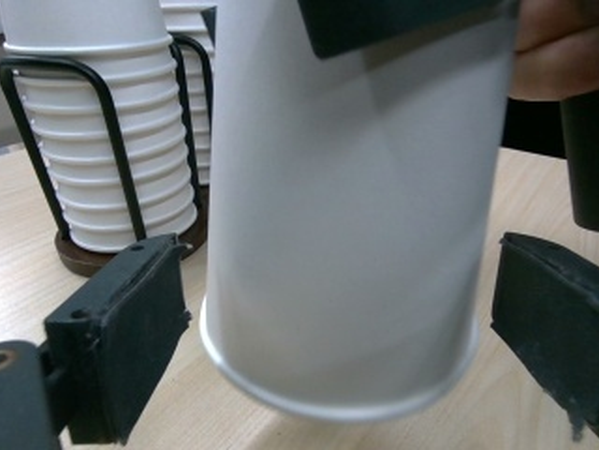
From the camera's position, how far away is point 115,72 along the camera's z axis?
21.2 cm

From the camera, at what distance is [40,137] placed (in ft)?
0.778

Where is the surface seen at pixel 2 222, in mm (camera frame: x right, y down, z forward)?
(-239, -2, 329)

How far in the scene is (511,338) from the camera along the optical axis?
9.0 cm

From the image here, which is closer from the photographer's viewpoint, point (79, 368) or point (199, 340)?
point (79, 368)

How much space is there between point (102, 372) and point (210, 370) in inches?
5.57

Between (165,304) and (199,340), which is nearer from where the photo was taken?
(165,304)

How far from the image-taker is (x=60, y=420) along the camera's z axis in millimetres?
63

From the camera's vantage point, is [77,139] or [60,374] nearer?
[60,374]

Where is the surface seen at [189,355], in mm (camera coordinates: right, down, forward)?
(-55, 66, 206)

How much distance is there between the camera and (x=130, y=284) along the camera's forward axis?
0.247 ft

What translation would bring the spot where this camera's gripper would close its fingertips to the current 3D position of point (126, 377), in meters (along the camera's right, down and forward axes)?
(-0.042, 0.019, -0.042)

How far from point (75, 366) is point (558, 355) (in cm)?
8.4

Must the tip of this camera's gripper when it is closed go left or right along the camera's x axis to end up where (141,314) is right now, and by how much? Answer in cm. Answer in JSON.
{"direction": "left", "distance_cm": 4.1}

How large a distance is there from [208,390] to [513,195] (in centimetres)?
28.5

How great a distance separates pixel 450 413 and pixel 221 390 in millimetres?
102

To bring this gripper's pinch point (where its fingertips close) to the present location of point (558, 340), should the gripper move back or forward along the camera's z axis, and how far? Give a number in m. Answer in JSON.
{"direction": "back", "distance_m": 0.039}

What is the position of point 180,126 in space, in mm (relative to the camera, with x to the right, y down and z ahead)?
(-75, -62, 259)

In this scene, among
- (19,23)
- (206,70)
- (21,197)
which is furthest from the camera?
(21,197)

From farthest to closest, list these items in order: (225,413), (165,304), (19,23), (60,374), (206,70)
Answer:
1. (206,70)
2. (19,23)
3. (225,413)
4. (165,304)
5. (60,374)

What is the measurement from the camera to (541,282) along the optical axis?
0.257 ft

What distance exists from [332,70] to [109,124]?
0.585 feet

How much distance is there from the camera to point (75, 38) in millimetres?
201

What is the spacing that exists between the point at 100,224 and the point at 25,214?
0.137m

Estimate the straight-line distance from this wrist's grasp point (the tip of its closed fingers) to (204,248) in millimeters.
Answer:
190

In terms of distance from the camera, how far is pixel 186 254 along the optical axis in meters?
0.276

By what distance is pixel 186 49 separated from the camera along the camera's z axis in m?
0.284
